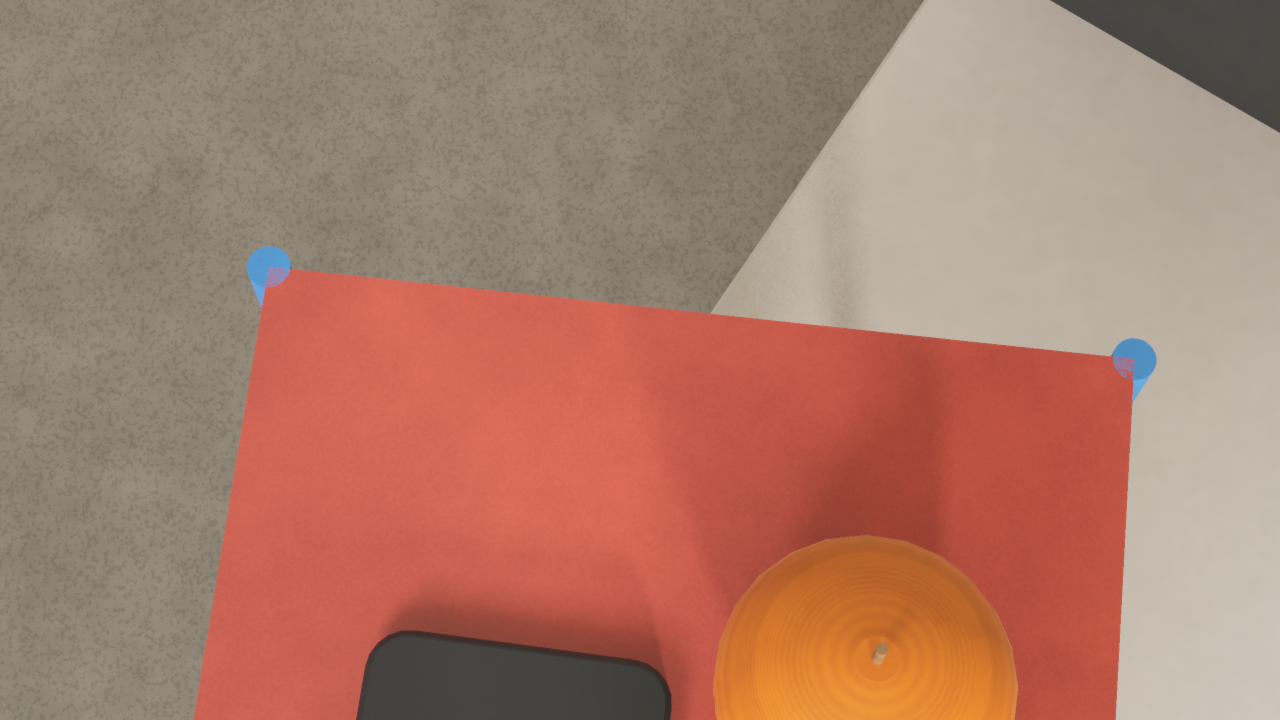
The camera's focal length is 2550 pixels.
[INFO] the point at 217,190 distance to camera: 2.3 m.
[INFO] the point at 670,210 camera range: 2.3 m.
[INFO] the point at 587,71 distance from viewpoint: 2.4 m.
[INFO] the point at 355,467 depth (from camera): 0.6 m.
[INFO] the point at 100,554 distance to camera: 2.2 m.
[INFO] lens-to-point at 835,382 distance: 0.6 m.
